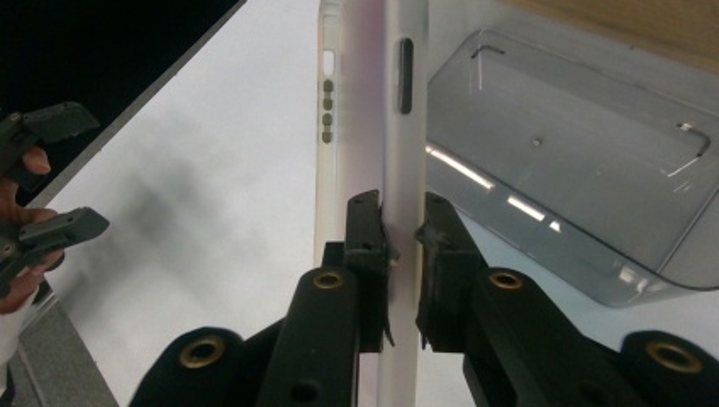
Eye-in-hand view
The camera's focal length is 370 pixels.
front-most of the box at pixel (585,170), the case at pixel (399,128) ... case
front-most of the surface at (294,317), the surface at (509,44) ... surface at (294,317)
front-most of the surface at (667,89), the surface at (172,221) ... surface at (667,89)
depth to the surface at (287,204) (meters) ... 0.34
